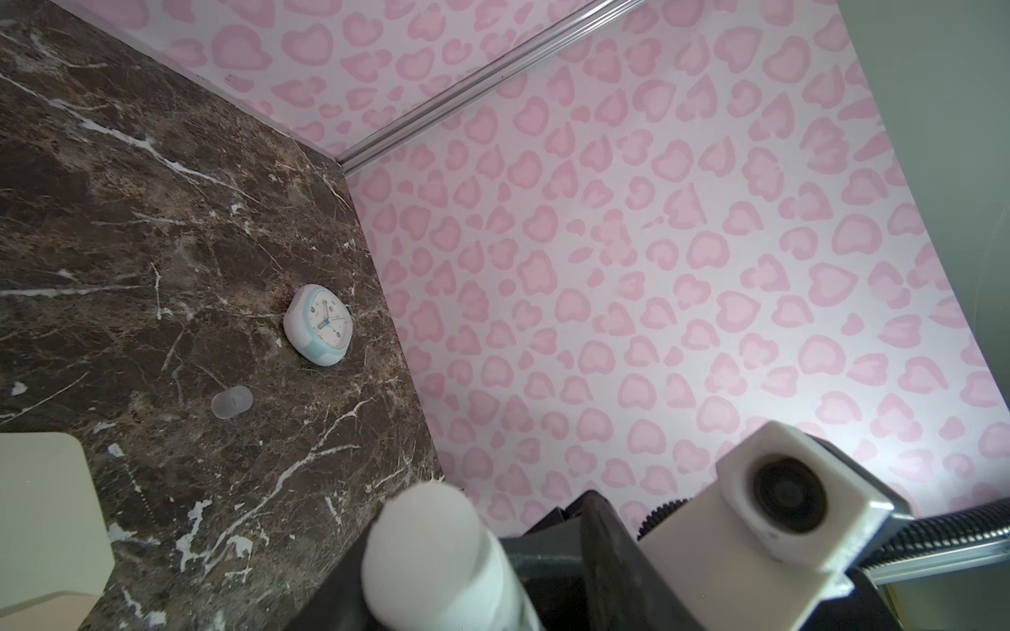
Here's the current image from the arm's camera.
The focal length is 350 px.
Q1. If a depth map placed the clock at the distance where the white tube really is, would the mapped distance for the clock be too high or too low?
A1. Too low

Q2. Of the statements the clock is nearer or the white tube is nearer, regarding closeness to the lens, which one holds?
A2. The white tube is nearer

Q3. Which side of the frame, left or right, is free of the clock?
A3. Right

